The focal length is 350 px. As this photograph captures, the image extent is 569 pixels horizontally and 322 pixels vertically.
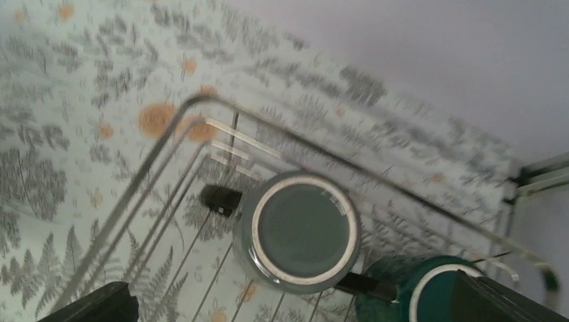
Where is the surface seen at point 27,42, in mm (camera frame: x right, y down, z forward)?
(-256, -118, 356)

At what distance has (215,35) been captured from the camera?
0.391 metres

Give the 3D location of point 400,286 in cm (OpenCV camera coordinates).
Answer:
(8.1, 8.7, 23.4)

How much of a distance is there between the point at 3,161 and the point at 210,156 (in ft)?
0.600

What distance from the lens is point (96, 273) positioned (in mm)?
302

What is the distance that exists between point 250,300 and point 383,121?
0.238m

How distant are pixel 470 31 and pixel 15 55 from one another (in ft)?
1.407

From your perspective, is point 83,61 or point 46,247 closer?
point 46,247

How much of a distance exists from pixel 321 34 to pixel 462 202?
24.2cm

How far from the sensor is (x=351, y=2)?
1.079 feet

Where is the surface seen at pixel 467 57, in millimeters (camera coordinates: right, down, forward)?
(173, -98, 325)

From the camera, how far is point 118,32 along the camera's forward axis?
37.4cm

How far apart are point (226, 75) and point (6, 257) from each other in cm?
26.0

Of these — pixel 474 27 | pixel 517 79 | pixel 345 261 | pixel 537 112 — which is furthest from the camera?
pixel 537 112

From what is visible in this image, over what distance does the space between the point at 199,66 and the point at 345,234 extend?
24.8 centimetres

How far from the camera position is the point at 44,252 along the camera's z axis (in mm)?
301

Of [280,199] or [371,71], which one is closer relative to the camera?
[280,199]

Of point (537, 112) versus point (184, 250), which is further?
point (537, 112)

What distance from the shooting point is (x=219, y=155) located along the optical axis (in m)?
0.351

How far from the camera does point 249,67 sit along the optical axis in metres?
0.386

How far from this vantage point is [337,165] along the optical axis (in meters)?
0.368

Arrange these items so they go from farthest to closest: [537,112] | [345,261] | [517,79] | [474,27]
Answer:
1. [537,112]
2. [517,79]
3. [474,27]
4. [345,261]

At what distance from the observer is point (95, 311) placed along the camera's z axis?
77 millimetres
